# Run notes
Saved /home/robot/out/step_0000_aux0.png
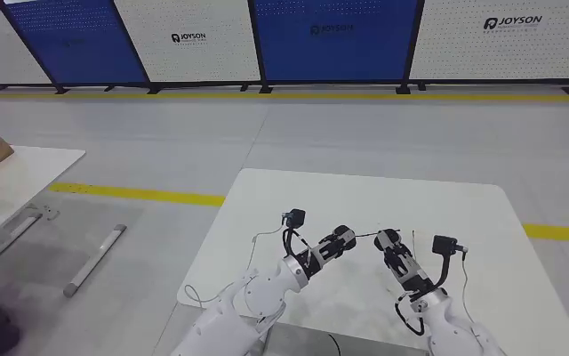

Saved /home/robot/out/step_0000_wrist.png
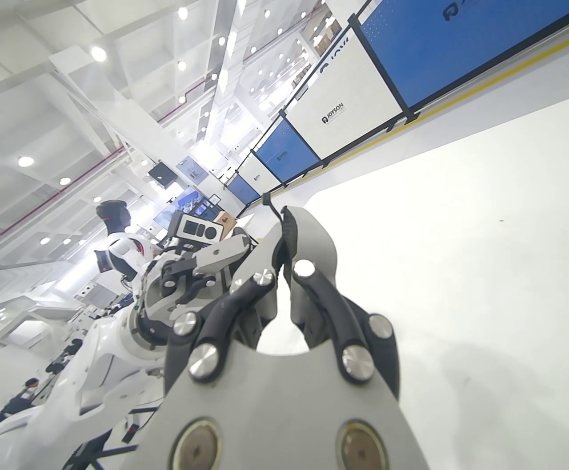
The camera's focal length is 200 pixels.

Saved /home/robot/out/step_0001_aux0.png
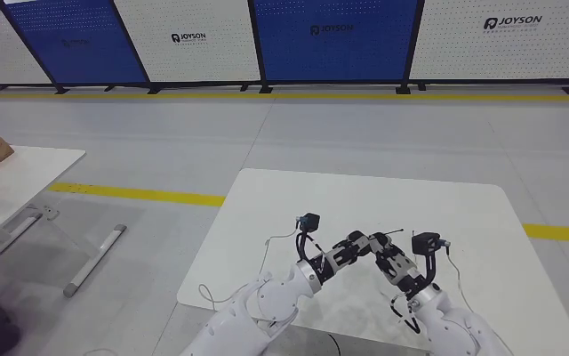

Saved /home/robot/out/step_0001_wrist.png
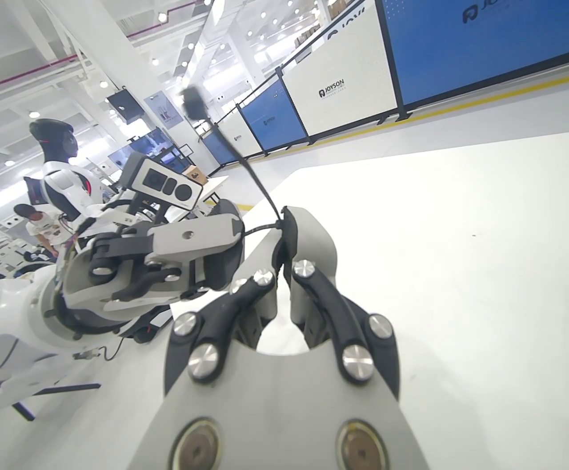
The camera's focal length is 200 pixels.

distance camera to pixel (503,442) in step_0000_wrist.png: 0.136 metres
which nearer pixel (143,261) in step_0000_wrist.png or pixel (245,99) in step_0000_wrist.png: pixel (143,261) in step_0000_wrist.png
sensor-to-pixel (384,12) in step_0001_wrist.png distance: 1.851 metres
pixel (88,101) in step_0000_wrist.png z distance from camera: 3.032 metres
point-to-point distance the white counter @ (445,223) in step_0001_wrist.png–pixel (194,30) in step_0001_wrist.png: 6.119 metres
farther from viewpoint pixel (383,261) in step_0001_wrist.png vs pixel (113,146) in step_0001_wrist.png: pixel (113,146) in step_0001_wrist.png
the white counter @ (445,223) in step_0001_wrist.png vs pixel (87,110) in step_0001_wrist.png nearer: the white counter @ (445,223) in step_0001_wrist.png
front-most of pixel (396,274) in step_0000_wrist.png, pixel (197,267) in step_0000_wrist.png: pixel (197,267) in step_0000_wrist.png
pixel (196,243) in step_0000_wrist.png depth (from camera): 0.275 metres
